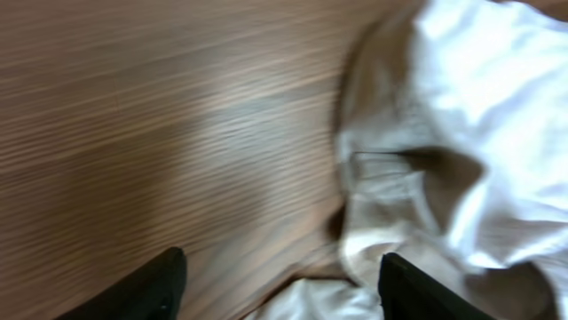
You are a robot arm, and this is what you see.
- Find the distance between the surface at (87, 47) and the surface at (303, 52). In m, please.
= 0.142
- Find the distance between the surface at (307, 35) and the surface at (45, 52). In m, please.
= 0.169
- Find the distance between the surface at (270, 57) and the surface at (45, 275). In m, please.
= 0.206
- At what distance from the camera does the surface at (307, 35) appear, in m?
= 0.214
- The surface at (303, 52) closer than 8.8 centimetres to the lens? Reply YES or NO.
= NO
